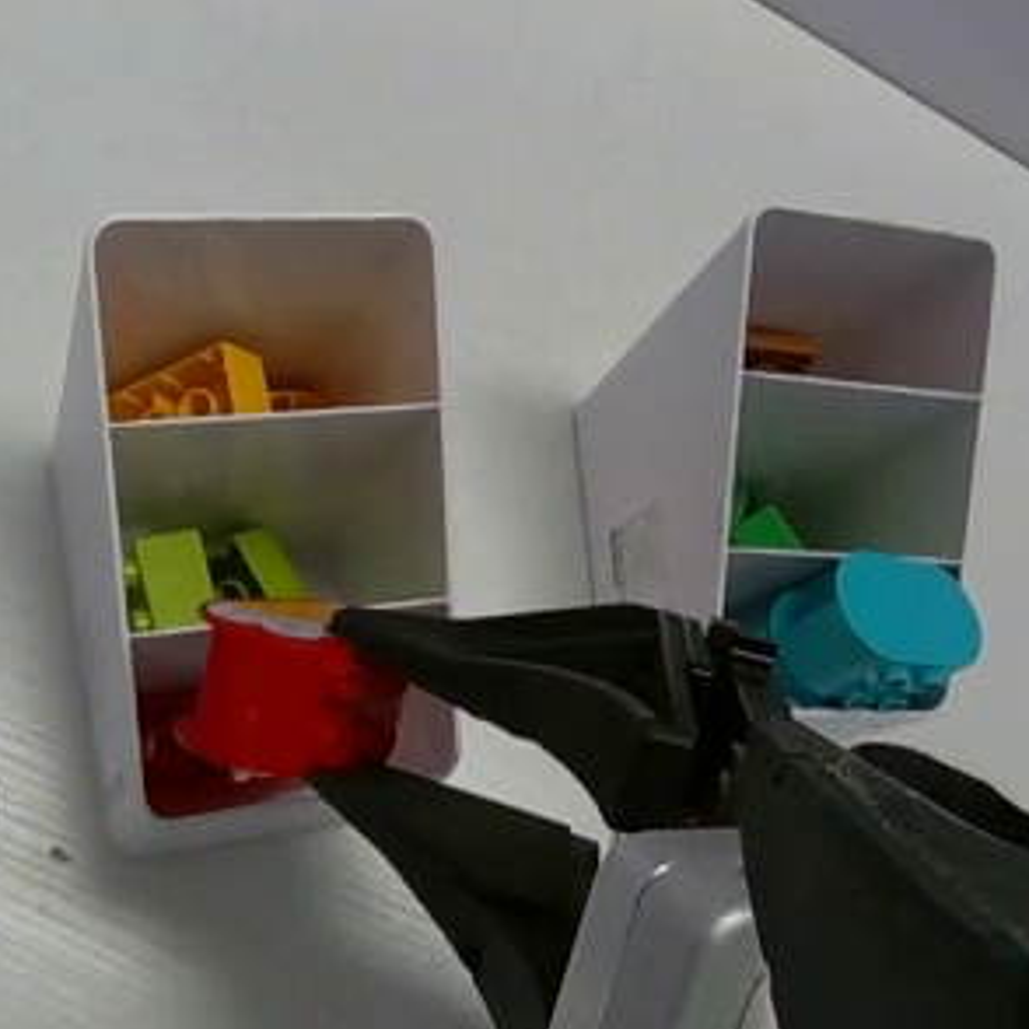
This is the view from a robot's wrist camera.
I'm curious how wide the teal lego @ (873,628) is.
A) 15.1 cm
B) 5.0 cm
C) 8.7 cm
B

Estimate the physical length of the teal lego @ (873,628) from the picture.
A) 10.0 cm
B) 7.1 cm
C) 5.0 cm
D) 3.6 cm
B

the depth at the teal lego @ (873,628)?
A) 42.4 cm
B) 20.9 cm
A

